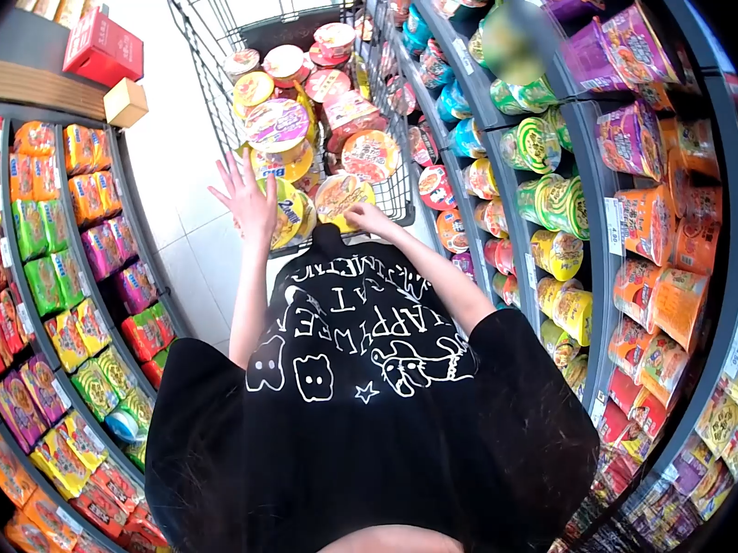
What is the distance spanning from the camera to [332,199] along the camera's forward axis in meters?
0.62

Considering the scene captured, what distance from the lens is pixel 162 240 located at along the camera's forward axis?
1.19 meters

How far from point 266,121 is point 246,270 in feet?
1.06

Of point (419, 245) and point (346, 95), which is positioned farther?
point (346, 95)

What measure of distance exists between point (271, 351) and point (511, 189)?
0.65 m

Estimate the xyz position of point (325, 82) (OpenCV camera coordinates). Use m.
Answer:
(-0.100, -0.484, 0.581)

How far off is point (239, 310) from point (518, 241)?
0.66 metres

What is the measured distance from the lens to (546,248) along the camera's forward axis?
0.59 metres

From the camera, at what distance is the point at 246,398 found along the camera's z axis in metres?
0.20

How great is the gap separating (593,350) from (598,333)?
47 mm

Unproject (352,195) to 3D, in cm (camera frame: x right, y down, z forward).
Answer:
(-3.6, -18.3, 62.1)

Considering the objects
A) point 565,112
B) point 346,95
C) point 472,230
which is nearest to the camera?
point 565,112

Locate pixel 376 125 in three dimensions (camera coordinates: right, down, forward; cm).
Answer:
(2.2, -35.8, 60.5)

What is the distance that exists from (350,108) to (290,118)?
143 millimetres

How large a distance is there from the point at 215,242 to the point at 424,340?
4.193 feet

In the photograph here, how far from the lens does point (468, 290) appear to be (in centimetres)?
38.9

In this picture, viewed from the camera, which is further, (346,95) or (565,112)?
(346,95)

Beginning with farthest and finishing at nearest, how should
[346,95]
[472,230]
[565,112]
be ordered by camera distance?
[472,230]
[346,95]
[565,112]

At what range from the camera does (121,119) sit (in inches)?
35.69

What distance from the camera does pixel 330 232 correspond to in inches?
20.11

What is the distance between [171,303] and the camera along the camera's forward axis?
1.22 metres

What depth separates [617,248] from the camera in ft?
1.14
